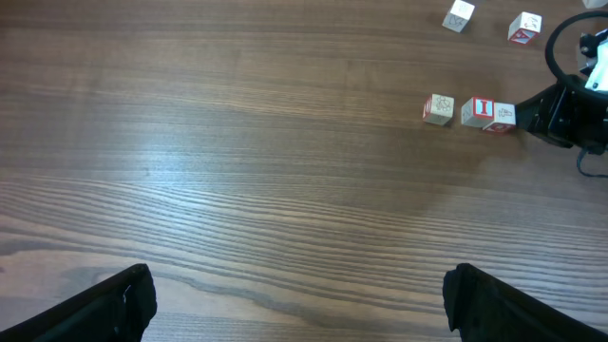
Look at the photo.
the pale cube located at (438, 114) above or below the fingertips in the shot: above
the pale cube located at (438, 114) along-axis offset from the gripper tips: 13.0 inches
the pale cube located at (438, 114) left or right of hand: right
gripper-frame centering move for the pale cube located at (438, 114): right: 7.0 inches; down: 1.6 inches
